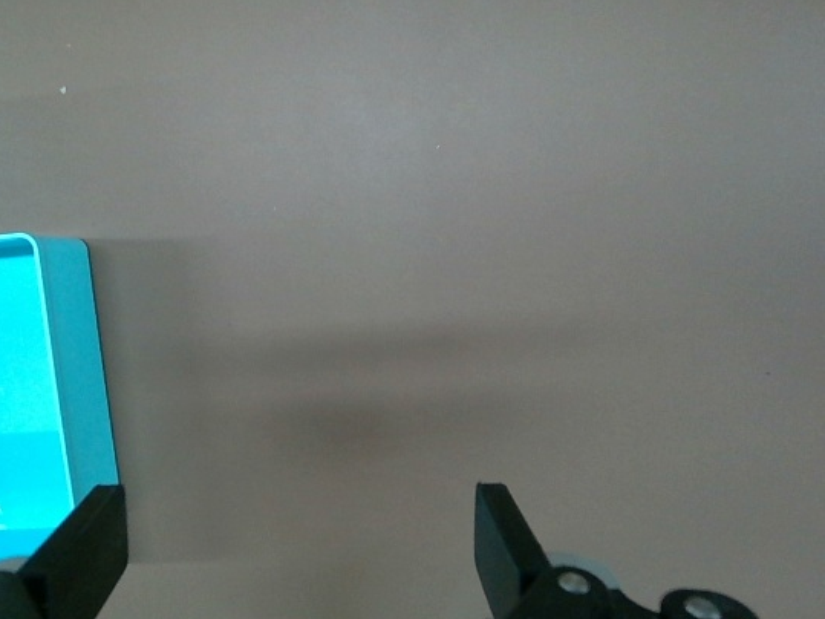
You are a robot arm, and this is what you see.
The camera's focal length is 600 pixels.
axial distance tip to the tray seen at 77,340 (centimeters): 37.9
the tray seen at 77,340 left-right relation to gripper: left
